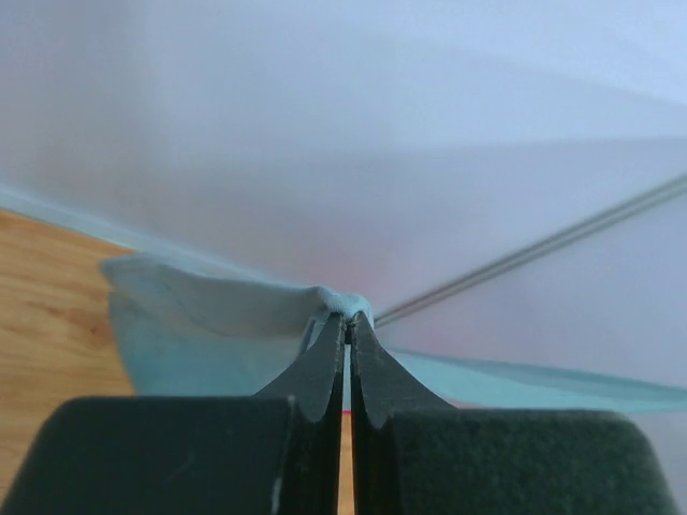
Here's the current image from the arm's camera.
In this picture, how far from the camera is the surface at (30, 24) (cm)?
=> 42.3
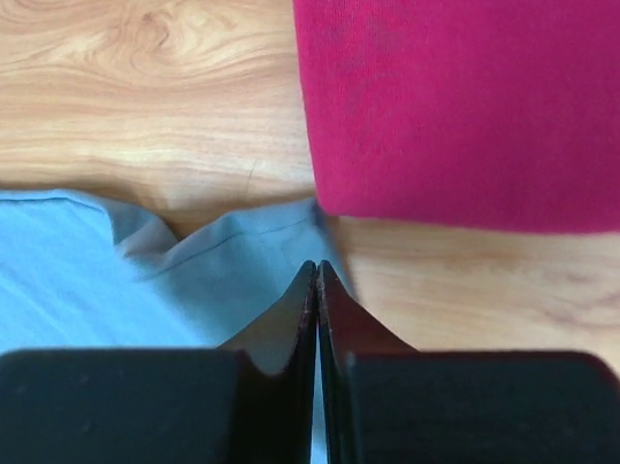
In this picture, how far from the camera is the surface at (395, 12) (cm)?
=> 10.9
